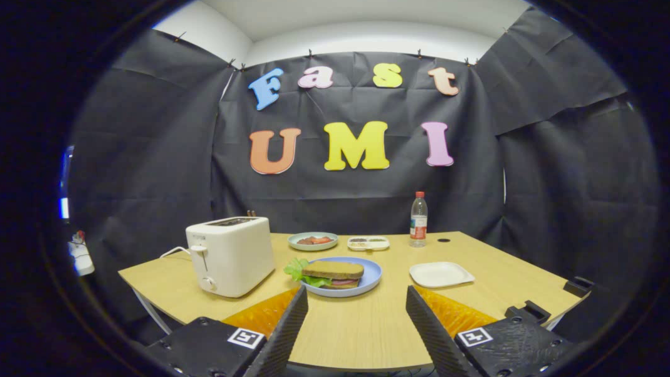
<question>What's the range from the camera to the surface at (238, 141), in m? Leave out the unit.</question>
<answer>1.151</answer>
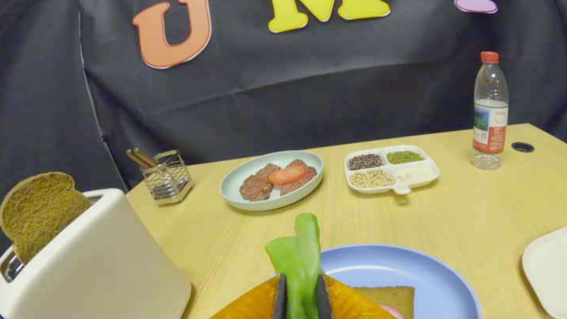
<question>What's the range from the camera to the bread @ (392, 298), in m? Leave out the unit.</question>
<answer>0.162</answer>
